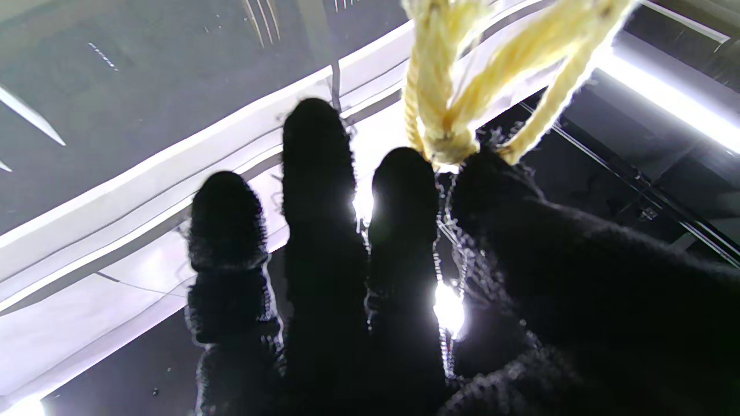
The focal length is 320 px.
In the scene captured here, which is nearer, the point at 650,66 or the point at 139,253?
the point at 139,253

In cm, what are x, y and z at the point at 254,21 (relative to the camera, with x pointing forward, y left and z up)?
(33.5, 12.3, 20.5)

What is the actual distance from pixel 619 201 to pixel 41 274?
2.93 metres

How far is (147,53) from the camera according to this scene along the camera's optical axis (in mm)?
303

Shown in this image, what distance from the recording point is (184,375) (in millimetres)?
2104

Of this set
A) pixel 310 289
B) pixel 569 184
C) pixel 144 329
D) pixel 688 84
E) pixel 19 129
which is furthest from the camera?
pixel 569 184

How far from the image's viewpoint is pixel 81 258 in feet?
1.39

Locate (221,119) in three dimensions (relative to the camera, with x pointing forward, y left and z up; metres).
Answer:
(0.398, 0.187, 0.118)

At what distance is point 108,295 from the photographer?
505 mm

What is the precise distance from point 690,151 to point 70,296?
271.0 centimetres

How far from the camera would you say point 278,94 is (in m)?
0.42

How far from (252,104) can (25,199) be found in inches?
10.30

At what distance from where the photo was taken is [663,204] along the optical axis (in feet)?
6.63

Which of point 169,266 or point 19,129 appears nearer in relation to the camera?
point 19,129

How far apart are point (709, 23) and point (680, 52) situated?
0.668 ft

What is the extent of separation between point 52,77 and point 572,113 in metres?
2.51

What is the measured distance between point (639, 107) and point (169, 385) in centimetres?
342.6

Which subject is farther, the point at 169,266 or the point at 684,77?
the point at 684,77

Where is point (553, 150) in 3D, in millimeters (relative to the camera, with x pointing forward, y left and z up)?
(2410, -1409, 478)

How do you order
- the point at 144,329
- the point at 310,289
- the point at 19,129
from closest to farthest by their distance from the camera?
the point at 310,289 < the point at 19,129 < the point at 144,329

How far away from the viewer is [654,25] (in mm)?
2090

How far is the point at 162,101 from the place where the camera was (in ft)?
1.12

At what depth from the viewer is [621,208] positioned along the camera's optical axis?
228.3 cm
